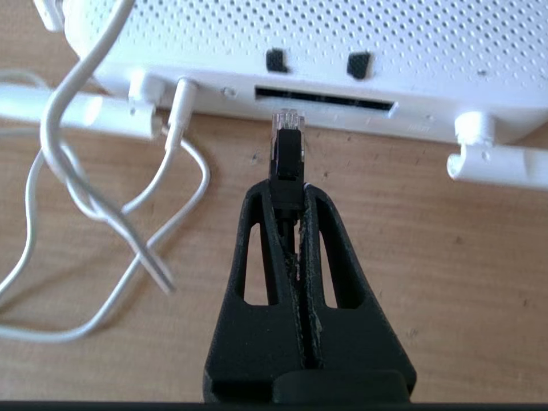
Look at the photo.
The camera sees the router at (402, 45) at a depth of 14 cm.
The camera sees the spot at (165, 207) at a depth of 16 cm.
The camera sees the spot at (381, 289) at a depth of 15 cm.
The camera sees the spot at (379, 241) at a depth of 16 cm.
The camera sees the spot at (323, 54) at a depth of 14 cm.
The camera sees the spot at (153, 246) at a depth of 16 cm.
